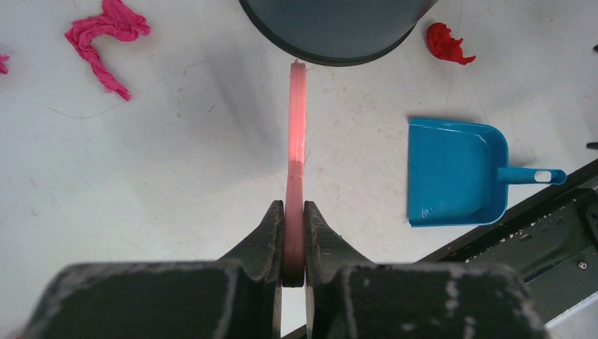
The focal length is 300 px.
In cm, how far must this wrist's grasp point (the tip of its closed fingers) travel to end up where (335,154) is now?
20.4

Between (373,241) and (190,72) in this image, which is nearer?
(190,72)

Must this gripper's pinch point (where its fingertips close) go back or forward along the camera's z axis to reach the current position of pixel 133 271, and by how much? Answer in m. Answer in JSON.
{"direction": "back", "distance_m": 0.115}

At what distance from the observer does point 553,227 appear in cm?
38.2

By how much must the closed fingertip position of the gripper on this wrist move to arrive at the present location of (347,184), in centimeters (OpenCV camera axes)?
(5.5, -0.2, 19.8)

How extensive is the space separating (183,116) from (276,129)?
99 mm

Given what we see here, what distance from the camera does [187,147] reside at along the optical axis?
323 millimetres

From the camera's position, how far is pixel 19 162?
30.1 cm

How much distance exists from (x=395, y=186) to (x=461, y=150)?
0.096 meters

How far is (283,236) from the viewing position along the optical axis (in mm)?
97

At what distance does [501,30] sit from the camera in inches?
14.86

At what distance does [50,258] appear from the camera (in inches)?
11.95

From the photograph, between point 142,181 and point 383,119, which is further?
point 383,119

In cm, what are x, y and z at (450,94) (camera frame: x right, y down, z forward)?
(18.3, -9.2, 36.7)

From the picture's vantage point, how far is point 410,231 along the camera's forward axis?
14.08 inches

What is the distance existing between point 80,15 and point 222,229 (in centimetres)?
26.5

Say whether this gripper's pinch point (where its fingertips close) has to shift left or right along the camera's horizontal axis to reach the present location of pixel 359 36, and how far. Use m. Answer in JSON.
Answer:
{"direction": "right", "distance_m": 0.057}

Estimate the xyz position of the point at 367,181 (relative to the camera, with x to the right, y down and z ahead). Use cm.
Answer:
(7.7, 1.3, 35.1)

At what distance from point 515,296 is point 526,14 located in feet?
1.597

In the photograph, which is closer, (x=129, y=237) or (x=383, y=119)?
(x=129, y=237)

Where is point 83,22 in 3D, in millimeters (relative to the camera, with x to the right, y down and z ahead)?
(-215, -146, 297)

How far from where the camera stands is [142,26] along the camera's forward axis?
1.017 feet

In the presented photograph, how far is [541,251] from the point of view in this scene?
14.90 inches

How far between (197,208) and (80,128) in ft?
0.473
